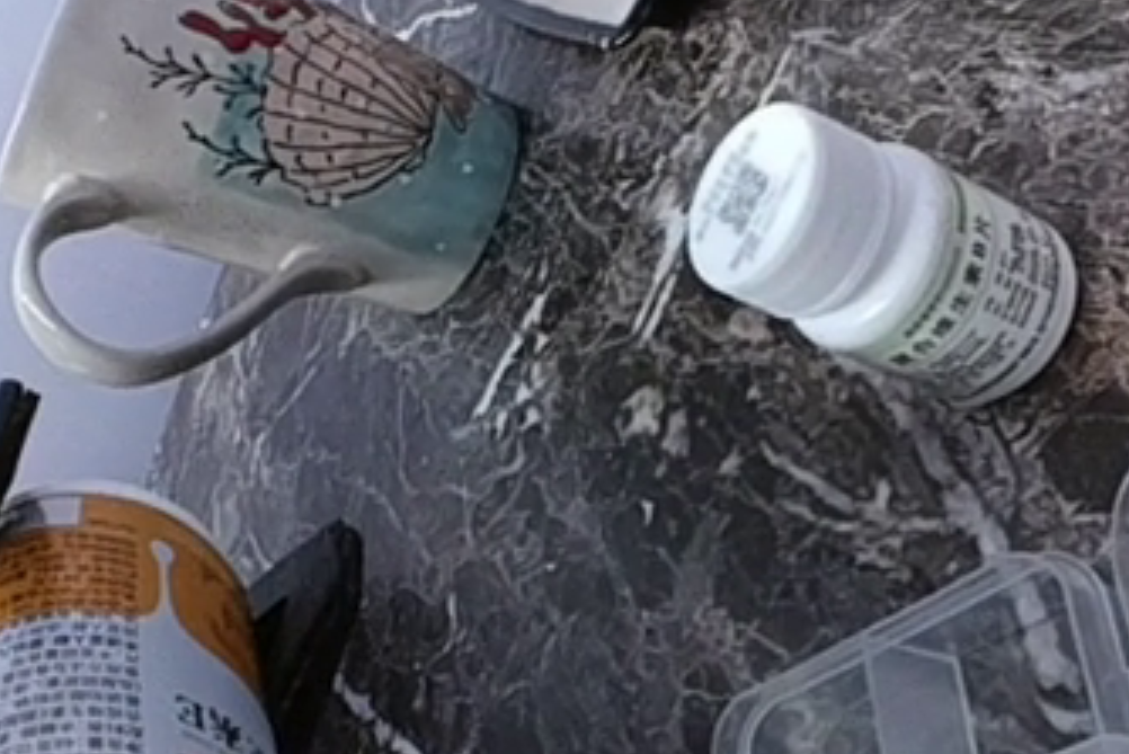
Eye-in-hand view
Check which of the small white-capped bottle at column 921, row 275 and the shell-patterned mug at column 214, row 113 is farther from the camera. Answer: The shell-patterned mug
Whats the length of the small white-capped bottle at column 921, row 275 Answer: 54 mm
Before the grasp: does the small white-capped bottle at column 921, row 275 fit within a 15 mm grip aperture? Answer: No
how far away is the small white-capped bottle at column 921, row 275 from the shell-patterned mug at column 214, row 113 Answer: 211 mm
